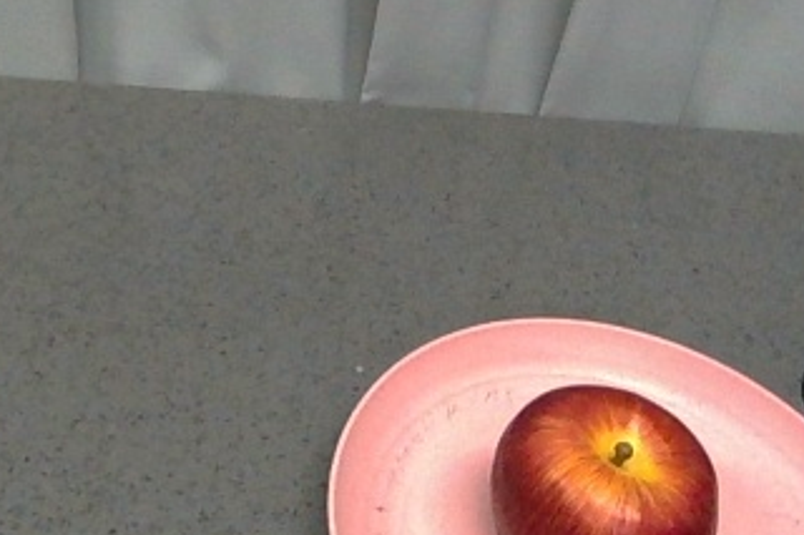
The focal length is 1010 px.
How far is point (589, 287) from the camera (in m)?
0.56
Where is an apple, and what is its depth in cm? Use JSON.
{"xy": [604, 483], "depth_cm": 34.9}
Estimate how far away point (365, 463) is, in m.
0.42
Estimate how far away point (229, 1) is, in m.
0.68
